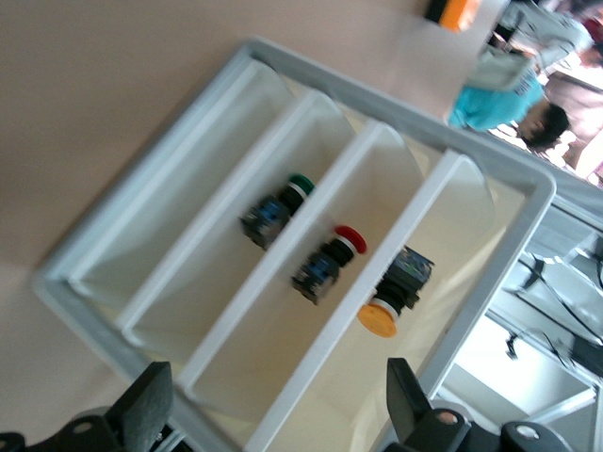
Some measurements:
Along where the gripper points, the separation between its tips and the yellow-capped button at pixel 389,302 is 14.4 centimetres.
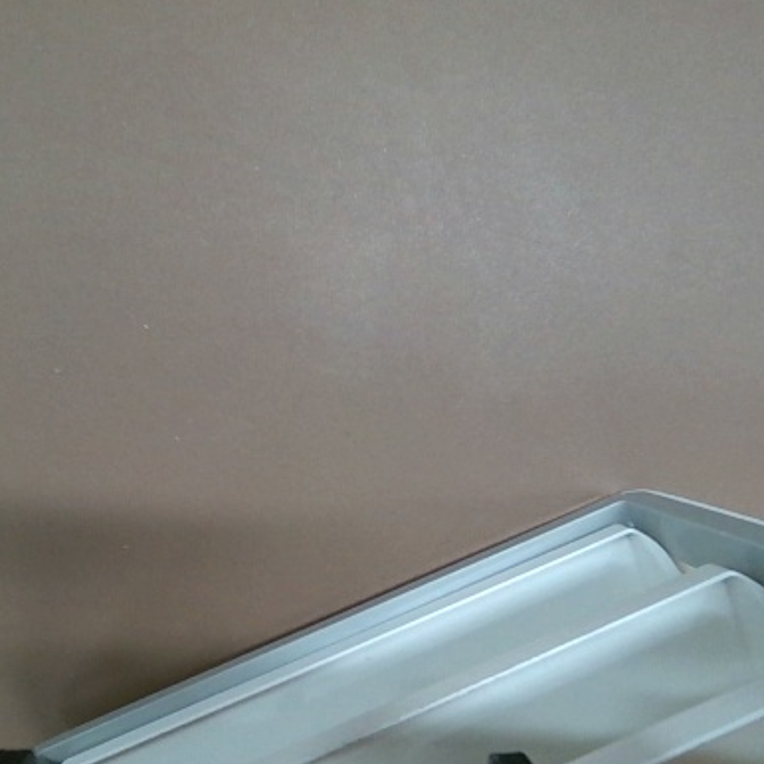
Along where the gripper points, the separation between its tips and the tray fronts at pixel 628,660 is 7.1 centimetres.
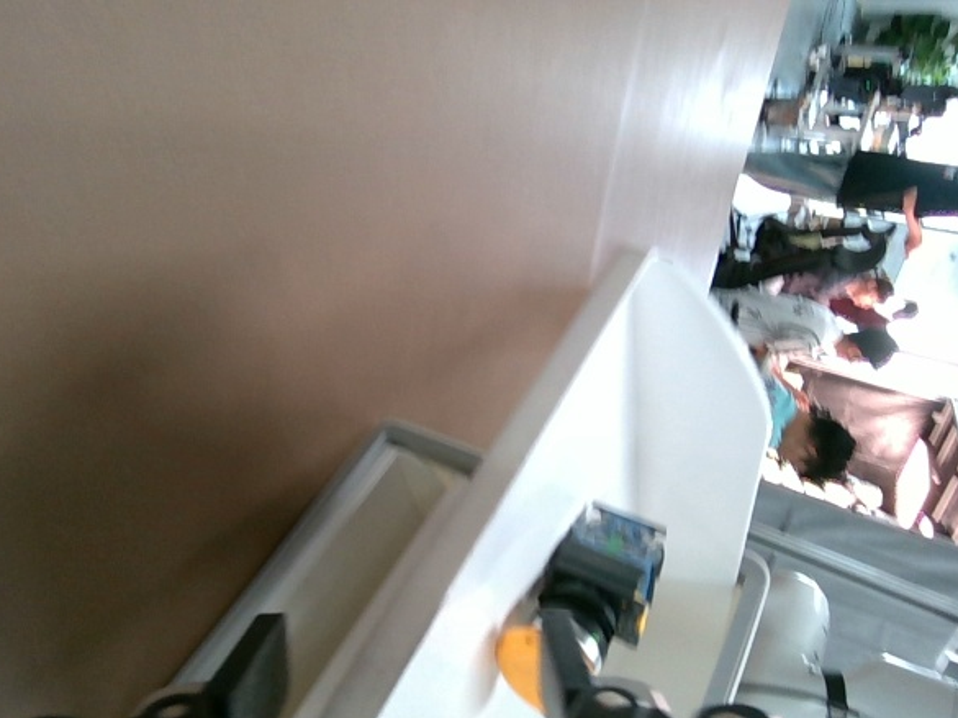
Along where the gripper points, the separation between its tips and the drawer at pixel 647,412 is 13.4 centimetres.
